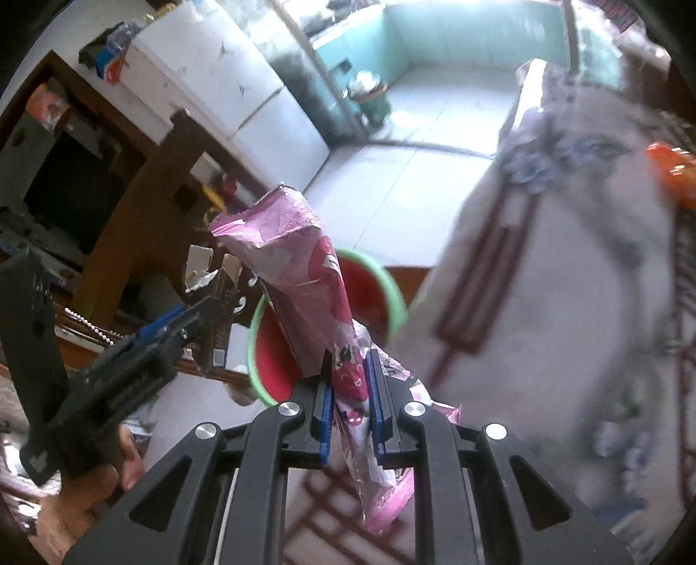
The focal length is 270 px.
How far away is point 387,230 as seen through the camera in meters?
1.202

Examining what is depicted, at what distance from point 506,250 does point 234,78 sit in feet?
4.729

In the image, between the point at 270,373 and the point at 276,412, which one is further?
the point at 270,373

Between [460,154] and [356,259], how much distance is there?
1244 millimetres

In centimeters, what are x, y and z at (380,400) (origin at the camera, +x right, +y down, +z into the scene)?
(1.0, 3.6, 8.3)

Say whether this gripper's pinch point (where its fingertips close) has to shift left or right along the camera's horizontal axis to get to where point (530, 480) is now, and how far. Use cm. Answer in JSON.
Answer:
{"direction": "right", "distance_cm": 4.7}

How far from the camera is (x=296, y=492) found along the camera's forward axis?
0.633 ft

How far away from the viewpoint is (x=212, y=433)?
2.49 inches

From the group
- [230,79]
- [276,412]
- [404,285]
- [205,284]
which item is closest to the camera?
[276,412]

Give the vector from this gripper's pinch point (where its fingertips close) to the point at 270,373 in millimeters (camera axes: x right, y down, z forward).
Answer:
(-123, 89, 261)

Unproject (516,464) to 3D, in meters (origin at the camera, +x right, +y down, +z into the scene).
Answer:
(0.046, 0.047, 0.051)

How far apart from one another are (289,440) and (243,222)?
0.094 m

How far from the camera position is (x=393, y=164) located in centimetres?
136.3

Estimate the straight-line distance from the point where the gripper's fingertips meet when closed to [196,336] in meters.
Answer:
0.097

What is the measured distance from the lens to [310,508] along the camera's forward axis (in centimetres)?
18.1

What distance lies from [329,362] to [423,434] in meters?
0.049

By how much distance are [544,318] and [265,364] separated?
37.3 cm

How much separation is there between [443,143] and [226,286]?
152.8cm

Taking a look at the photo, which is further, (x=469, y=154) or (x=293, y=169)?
(x=293, y=169)

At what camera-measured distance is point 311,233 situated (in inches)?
3.91

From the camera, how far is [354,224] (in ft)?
4.266

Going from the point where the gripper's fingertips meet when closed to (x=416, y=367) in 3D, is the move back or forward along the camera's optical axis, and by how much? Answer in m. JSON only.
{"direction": "forward", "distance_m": 0.073}

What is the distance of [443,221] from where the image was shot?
1.093 meters

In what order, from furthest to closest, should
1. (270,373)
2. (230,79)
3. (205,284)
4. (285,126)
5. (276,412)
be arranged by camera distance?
(285,126), (230,79), (270,373), (205,284), (276,412)

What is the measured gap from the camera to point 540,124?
0.232m

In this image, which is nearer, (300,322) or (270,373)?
(300,322)

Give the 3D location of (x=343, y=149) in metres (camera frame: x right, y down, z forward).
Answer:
(-0.035, -0.964, 1.619)
